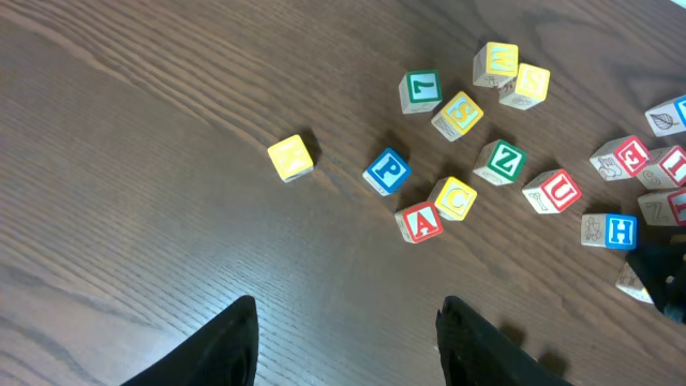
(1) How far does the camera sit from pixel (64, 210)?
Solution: roughly 31.4 cm
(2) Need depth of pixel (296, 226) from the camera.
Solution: roughly 32.7 cm
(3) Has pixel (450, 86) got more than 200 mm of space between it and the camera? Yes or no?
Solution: yes
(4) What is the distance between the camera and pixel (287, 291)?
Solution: roughly 32.1 cm
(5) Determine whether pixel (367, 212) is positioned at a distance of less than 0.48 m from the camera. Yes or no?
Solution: yes
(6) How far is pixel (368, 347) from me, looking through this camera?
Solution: roughly 32.2 cm
